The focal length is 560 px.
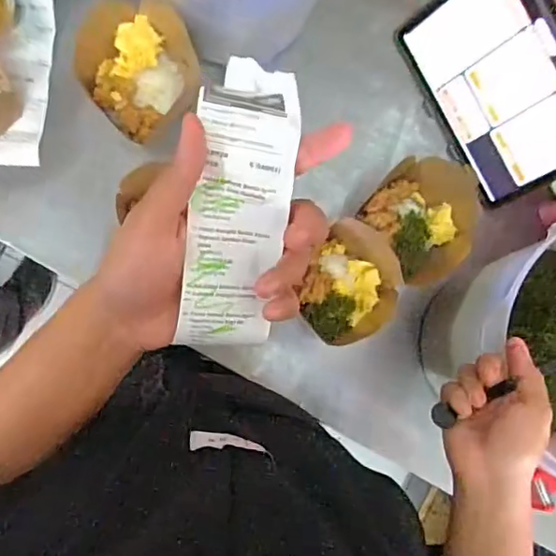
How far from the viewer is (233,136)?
291 millimetres

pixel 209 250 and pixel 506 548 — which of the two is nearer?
pixel 209 250

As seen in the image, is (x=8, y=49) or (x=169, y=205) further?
(x=8, y=49)

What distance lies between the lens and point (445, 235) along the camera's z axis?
677 mm

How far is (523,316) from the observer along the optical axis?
66.4 centimetres

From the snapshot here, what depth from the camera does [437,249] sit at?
0.687m

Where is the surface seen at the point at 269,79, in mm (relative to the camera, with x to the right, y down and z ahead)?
(-5, -105, 306)

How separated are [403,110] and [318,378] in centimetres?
37.4

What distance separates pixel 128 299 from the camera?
294mm

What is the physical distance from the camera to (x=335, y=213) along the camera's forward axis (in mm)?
715

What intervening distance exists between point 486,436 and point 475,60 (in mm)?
465

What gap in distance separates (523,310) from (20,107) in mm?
642

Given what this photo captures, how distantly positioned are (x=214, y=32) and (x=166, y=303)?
46.4 centimetres

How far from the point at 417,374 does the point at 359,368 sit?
9.1 cm

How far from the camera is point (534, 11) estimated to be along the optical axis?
63.4cm

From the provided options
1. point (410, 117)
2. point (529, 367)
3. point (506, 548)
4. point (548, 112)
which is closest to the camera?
point (506, 548)

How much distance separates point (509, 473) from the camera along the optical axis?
1.324 ft

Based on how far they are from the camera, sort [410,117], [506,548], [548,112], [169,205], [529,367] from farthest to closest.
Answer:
[410,117] > [548,112] > [529,367] > [506,548] > [169,205]

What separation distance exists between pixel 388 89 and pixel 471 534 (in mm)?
570

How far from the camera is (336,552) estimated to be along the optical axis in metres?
0.383

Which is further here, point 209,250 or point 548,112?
point 548,112

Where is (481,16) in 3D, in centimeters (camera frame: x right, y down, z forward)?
(23.2, -29.6, 66.9)

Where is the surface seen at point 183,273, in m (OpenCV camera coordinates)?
(-0.051, -0.002, 0.298)
